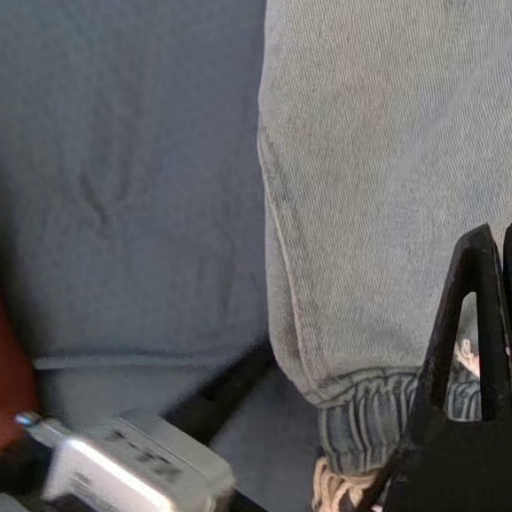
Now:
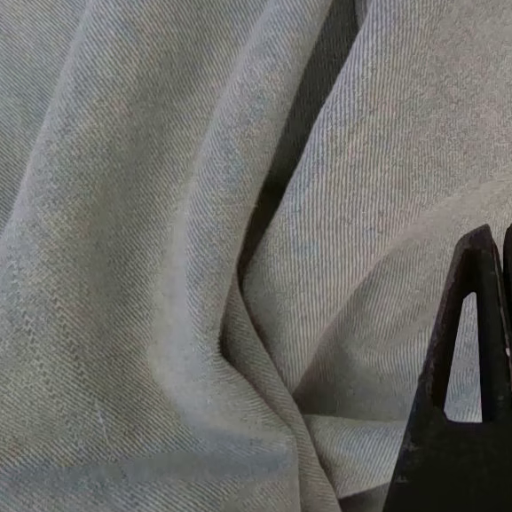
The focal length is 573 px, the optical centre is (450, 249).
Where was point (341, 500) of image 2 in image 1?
hidden
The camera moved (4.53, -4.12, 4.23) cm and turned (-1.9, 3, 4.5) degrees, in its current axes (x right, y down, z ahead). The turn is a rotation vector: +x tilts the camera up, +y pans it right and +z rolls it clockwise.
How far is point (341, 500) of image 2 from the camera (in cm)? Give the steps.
Same point in image 1: hidden, so can't triangulate
Depth by eye ≈ 17.9 cm
